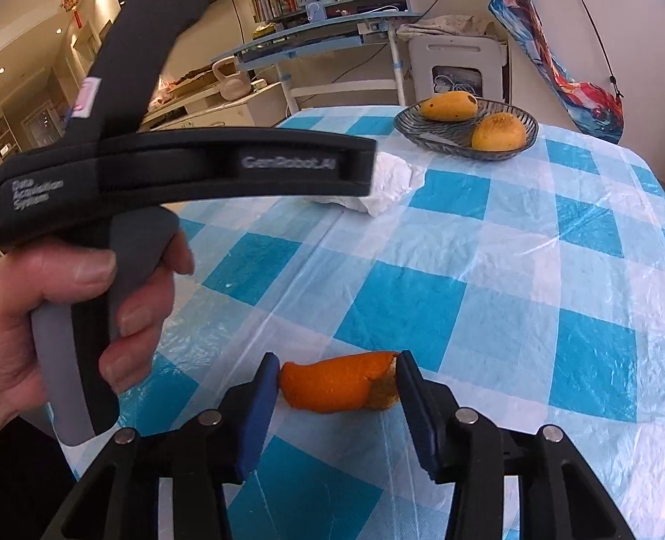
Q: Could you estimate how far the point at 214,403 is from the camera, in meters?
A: 0.134 meters, roughly.
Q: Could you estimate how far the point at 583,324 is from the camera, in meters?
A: Around 0.112 meters.
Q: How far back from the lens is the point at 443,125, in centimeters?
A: It's 27.4 centimeters away.
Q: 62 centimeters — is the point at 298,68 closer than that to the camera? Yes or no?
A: No
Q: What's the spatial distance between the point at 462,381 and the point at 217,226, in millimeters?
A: Estimated: 222 millimeters.
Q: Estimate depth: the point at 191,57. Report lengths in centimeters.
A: I'd estimate 151.9 centimeters.
